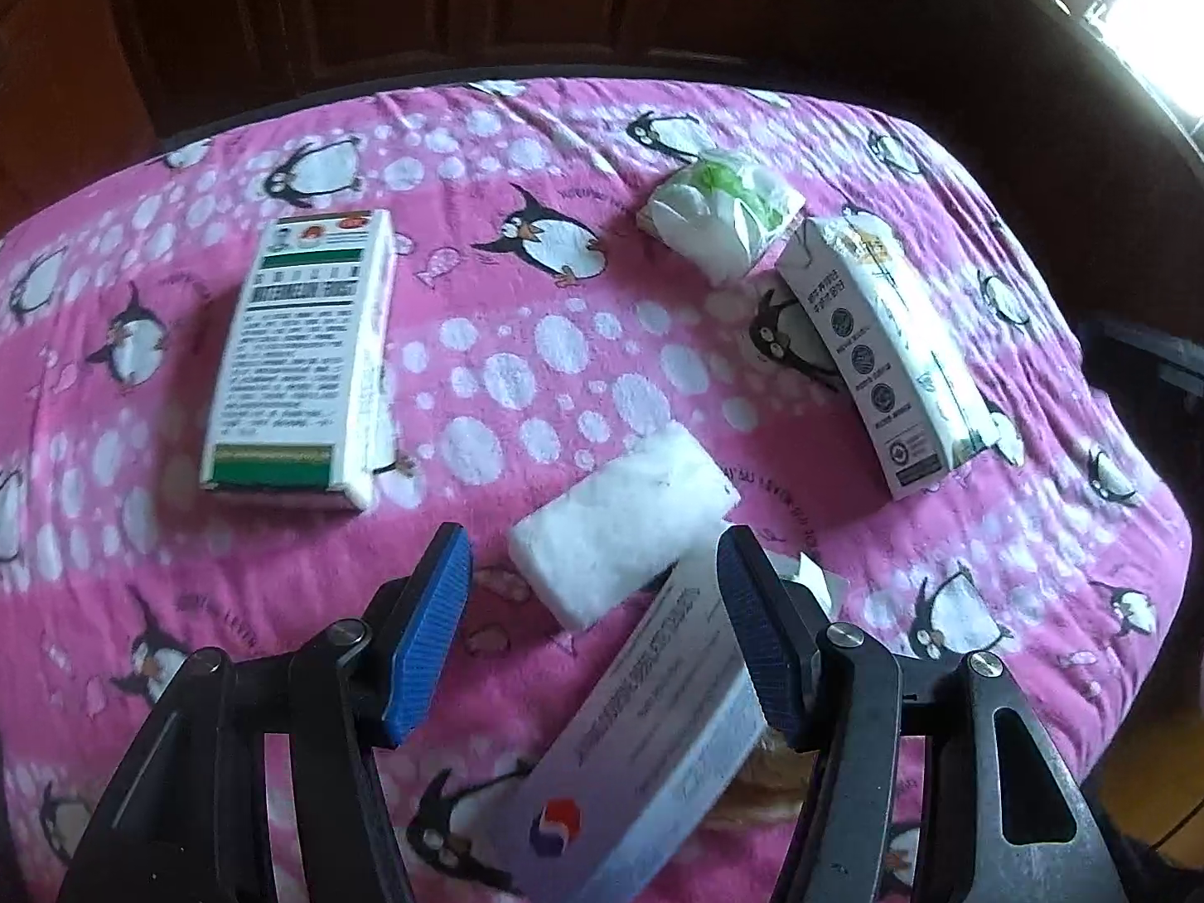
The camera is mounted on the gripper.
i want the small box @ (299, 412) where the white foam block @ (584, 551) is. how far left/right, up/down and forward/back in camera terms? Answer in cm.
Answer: right 8.3, down 3.3 and back 1.1
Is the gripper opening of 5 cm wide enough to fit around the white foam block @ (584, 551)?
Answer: Yep
